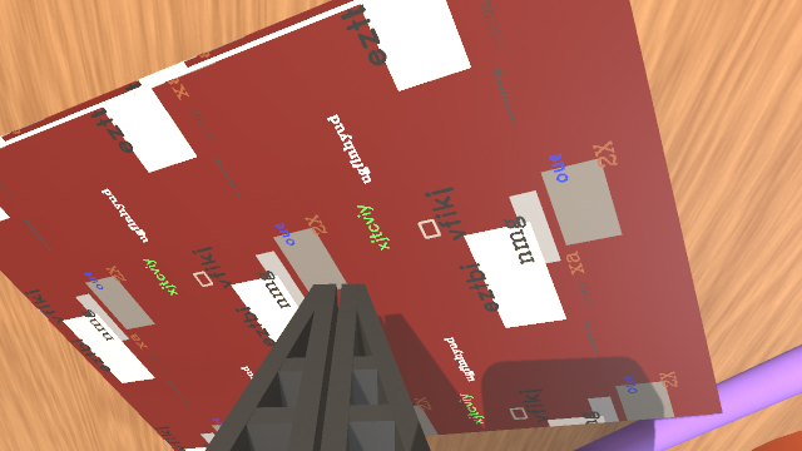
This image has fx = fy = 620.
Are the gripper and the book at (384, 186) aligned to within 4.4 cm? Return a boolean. true
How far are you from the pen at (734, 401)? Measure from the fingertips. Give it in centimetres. Around 10.5 cm to the pen at (734, 401).
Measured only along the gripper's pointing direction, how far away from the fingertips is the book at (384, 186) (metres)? 0.017 m from the fingertips.
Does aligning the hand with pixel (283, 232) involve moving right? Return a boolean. false
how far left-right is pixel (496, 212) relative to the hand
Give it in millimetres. About 33 mm right, I think.
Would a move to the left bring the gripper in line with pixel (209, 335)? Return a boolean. true
